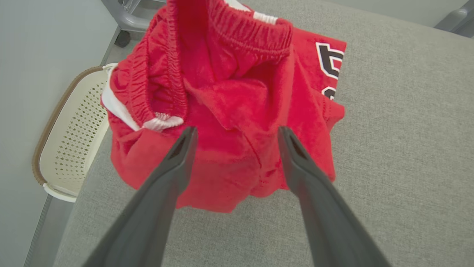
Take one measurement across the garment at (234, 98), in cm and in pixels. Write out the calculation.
True size ≈ 19.0 cm
Edges: (106, 82), (344, 112)
Size in pixels = √((344 − 106)² + (112 − 82)²) = 240 px
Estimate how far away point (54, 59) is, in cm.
43.3
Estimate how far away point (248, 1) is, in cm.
30.1
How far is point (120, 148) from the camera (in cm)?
15.2
